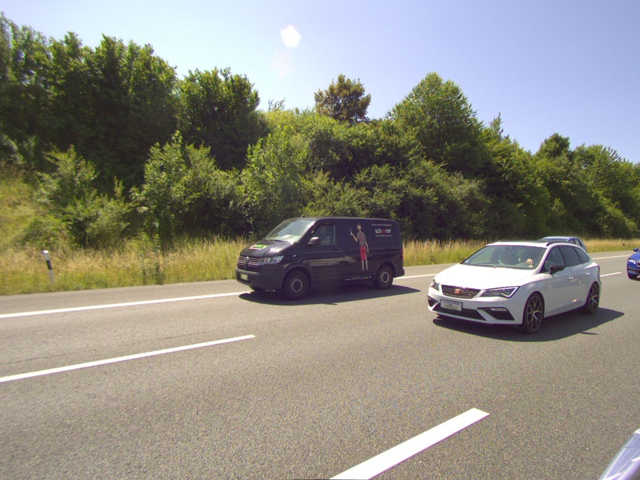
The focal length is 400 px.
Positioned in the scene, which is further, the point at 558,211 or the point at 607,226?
the point at 607,226

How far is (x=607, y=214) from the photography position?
49.5 m

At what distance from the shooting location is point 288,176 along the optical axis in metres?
19.8

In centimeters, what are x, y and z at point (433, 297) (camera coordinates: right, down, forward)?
(202, 98, 704)

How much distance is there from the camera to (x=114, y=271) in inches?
472

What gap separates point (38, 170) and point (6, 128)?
253 centimetres

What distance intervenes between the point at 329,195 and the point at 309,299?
14283 mm

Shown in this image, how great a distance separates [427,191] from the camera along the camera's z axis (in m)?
25.2

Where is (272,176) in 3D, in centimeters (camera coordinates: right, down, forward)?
(-228, -296, 1908)

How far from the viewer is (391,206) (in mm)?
23960

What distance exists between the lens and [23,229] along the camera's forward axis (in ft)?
44.4

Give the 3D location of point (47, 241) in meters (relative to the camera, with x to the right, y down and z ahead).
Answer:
(-8.98, 0.05, 13.32)

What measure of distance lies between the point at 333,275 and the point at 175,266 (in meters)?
6.02

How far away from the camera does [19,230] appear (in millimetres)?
13517

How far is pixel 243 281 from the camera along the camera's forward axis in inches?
373

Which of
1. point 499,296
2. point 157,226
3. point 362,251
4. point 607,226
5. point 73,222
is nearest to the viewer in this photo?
point 499,296

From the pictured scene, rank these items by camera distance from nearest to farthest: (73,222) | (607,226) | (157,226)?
(73,222)
(157,226)
(607,226)

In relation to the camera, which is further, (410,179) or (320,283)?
(410,179)

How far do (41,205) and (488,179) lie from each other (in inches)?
1108

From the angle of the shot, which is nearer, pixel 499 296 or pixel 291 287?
pixel 499 296

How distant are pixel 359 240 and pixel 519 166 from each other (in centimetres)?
3123

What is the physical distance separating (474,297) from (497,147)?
34.9 meters

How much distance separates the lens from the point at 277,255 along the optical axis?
898 centimetres
